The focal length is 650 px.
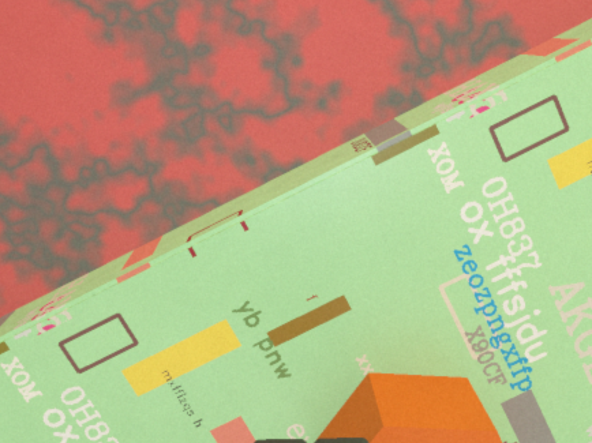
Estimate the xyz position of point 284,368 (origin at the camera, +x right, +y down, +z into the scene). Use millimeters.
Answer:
(-2, 32, 143)

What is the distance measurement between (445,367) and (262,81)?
2.97 inches

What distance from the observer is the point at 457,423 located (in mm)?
128

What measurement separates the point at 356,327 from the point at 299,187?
0.03 meters

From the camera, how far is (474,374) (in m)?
0.14

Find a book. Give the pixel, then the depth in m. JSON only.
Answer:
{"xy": [409, 262], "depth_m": 0.137}

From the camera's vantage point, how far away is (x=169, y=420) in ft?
0.48

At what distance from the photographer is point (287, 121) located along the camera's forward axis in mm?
148

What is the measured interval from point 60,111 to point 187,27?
0.03 metres

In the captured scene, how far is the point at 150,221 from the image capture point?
153mm

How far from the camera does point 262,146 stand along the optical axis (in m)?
0.15

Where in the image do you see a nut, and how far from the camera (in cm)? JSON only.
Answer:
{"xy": [438, 432], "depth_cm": 12.6}

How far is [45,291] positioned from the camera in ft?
0.52

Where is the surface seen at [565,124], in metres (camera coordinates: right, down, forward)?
(0.055, -0.020, 0.130)

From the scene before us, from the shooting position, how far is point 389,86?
146 mm
